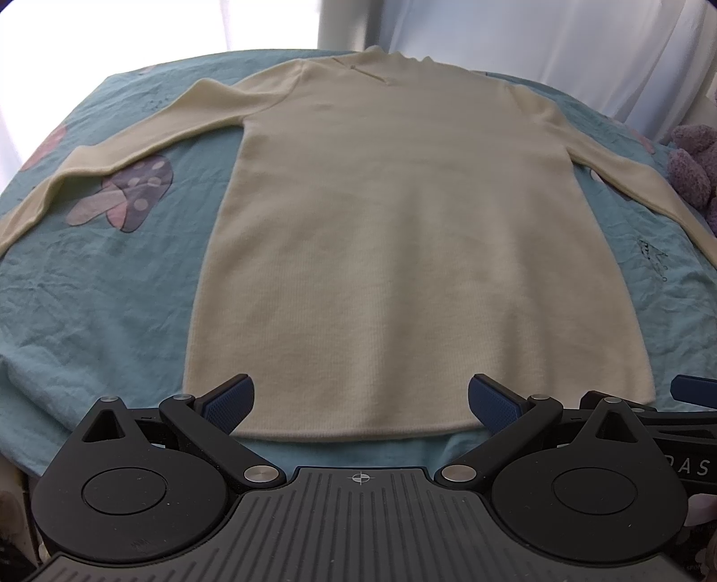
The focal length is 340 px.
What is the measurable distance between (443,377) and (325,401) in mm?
73

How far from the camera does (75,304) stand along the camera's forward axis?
0.207m

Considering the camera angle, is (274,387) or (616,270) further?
(616,270)

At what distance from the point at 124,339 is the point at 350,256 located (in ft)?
0.584

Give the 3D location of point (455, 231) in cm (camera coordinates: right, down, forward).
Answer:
(7.6, -5.1, 25.7)

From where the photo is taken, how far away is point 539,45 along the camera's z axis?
1.514ft

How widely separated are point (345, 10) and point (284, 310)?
55.0cm

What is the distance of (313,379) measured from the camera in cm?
19.3

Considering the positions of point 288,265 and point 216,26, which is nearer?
point 288,265

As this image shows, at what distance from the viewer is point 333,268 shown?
234mm

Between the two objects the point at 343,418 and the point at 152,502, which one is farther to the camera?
the point at 343,418

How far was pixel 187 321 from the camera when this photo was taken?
0.211 meters

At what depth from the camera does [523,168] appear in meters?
0.313

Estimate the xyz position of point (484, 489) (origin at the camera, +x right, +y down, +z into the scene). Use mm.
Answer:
(26, 41, 59)

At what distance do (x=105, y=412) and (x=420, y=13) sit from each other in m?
0.689

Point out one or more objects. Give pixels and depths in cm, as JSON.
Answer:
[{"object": "teal bedsheet", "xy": [90, 313], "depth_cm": 20.3}, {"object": "cream long-sleeved knit sweater", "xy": [403, 250], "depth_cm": 24.4}]

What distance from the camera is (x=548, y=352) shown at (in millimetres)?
207

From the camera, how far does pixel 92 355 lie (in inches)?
7.36
